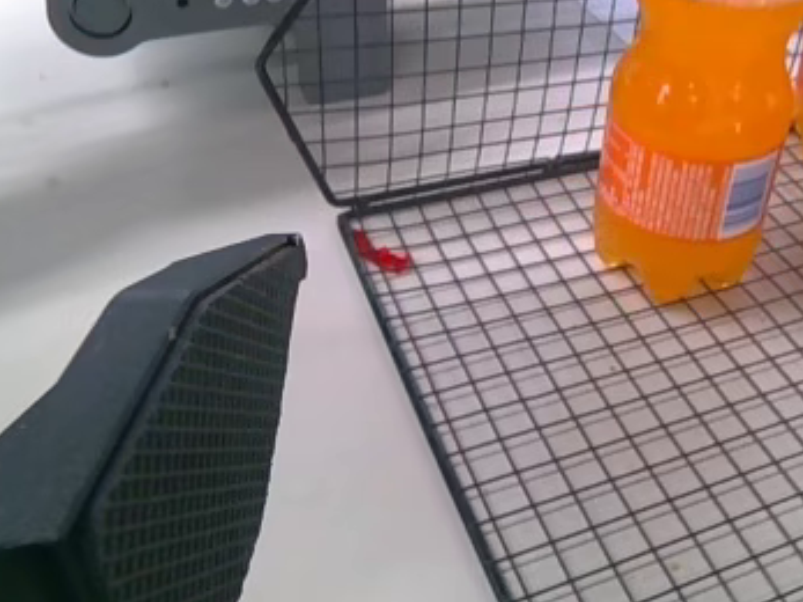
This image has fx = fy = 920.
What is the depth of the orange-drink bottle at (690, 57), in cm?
29.5
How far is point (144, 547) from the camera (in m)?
0.062
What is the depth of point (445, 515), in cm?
25.5
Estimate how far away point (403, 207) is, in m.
0.375
